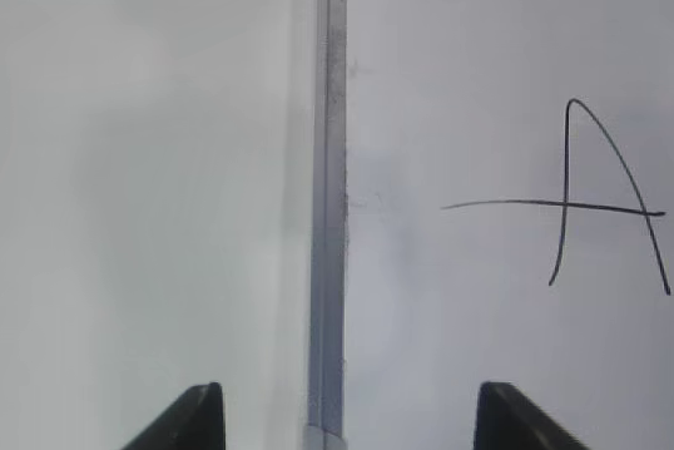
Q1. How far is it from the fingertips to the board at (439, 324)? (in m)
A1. approx 0.190 metres

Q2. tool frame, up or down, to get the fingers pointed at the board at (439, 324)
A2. down

